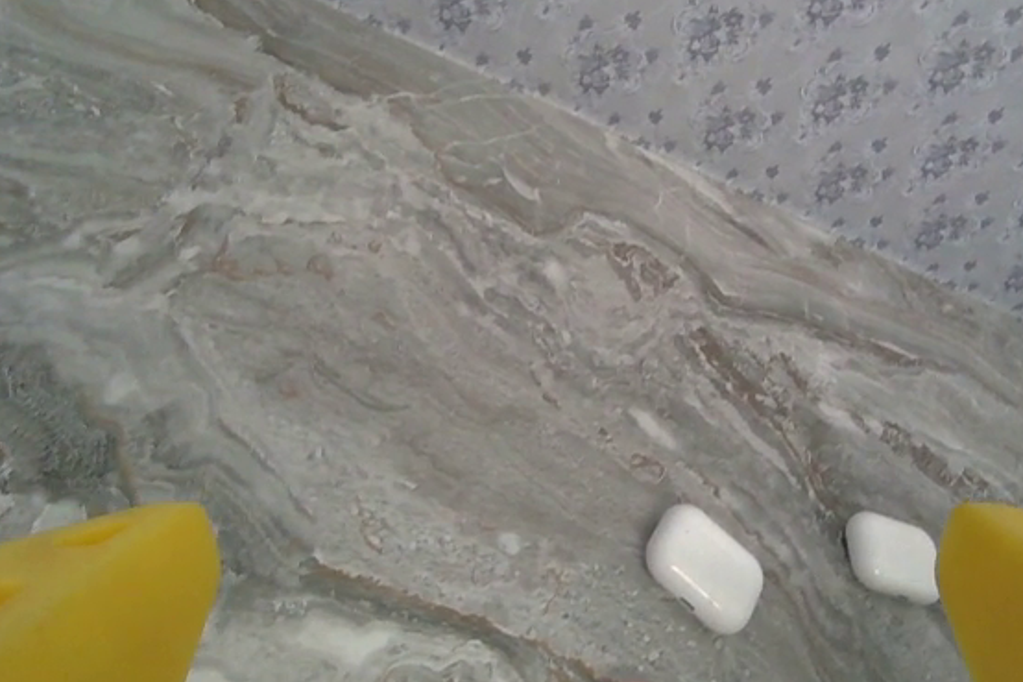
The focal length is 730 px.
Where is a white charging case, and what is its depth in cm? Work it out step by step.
Position in the image: (697, 562)
Endpoints: (657, 527), (753, 611)
Span in the image = √((753 - 657)² + (611 - 527)²) = 128 px
Real span ≈ 6.0 cm
Distance from the camera = focal length · real span / span in the image = 730 · 6.0 / 128 = 34.2 cm
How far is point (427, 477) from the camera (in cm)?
33.1
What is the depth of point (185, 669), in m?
0.09
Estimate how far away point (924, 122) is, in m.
0.57
